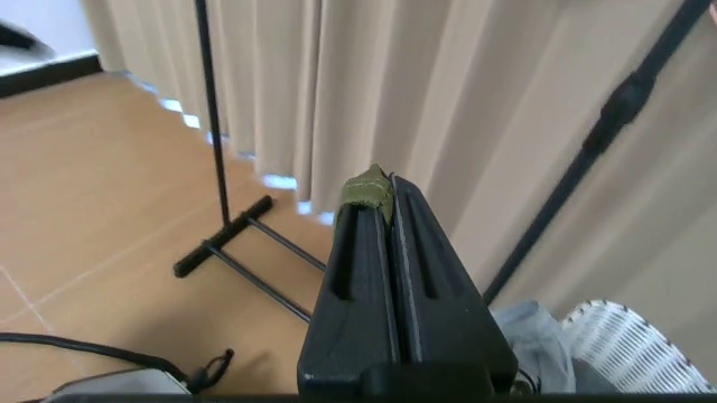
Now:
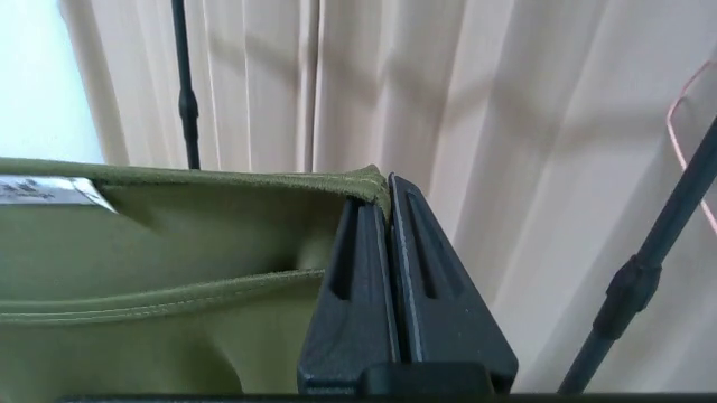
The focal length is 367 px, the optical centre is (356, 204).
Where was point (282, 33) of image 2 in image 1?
out of view
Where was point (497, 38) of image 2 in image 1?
out of view
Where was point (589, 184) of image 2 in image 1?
[601, 35]
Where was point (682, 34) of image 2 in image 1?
out of view
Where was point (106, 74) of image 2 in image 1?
out of view
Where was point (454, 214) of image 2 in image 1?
[461, 74]
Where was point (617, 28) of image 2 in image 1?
out of view
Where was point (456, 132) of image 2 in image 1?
out of view
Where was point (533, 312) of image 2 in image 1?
[524, 170]
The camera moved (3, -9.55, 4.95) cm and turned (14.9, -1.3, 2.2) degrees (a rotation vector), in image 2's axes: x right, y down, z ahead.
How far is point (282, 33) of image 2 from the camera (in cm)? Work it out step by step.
Same point in image 1: out of view, so can't triangulate
Depth by eye ≈ 71.3 cm
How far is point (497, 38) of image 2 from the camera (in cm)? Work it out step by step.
Same point in image 1: out of view, so can't triangulate
Depth by eye ≈ 55.6 cm
